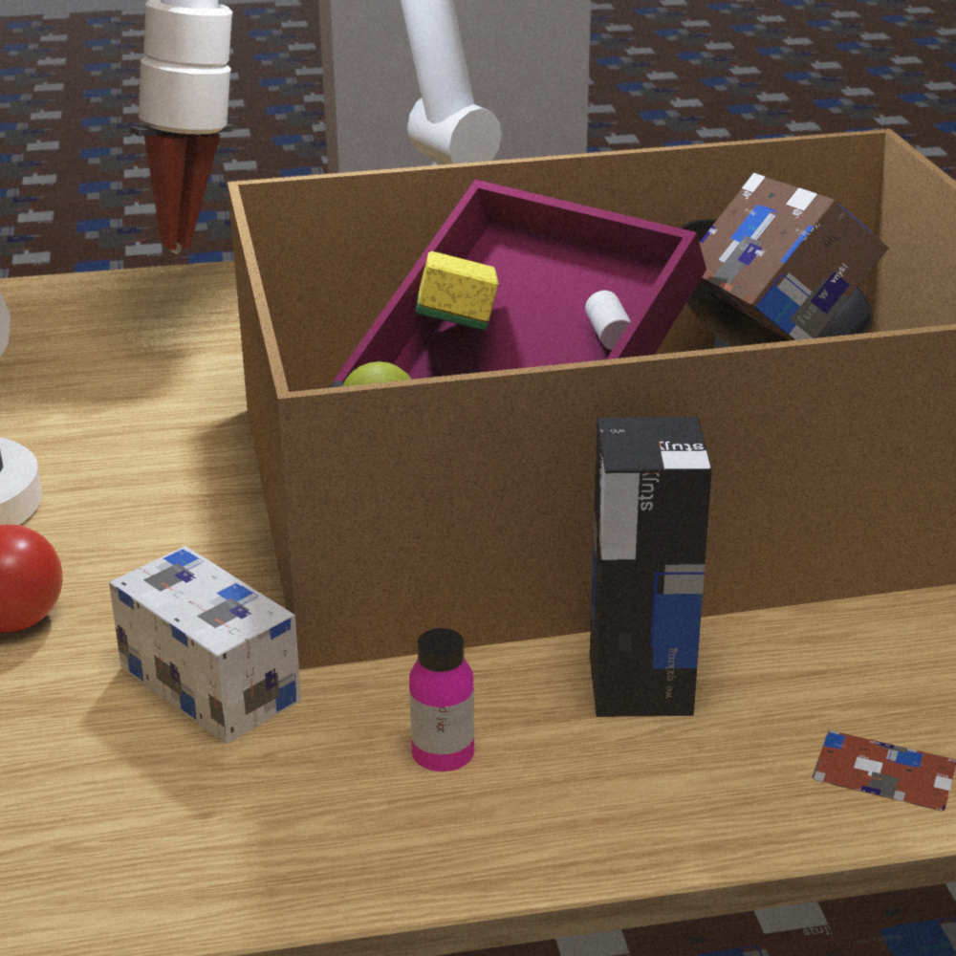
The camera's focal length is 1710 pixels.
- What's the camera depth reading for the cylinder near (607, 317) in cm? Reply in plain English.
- It's about 131 cm away.
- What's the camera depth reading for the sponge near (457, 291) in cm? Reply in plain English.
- It's about 131 cm away.
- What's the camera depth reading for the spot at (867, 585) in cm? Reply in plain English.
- It's about 130 cm away.
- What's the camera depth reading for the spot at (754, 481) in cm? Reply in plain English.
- It's about 123 cm away.
